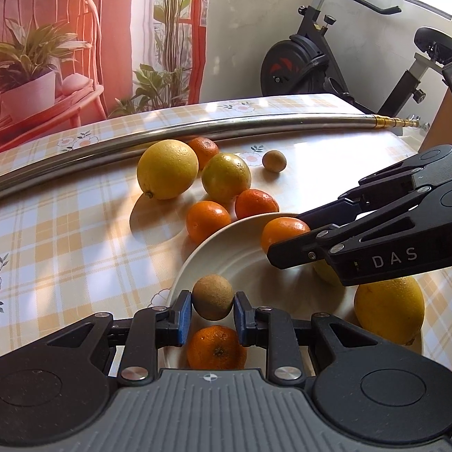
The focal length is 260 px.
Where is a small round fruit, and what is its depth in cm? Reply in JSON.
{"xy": [212, 291], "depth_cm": 14.3}
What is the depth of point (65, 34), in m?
0.377
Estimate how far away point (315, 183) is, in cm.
28.6
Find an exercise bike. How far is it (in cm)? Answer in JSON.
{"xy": [299, 65], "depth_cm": 98.2}
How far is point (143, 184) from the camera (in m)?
0.222
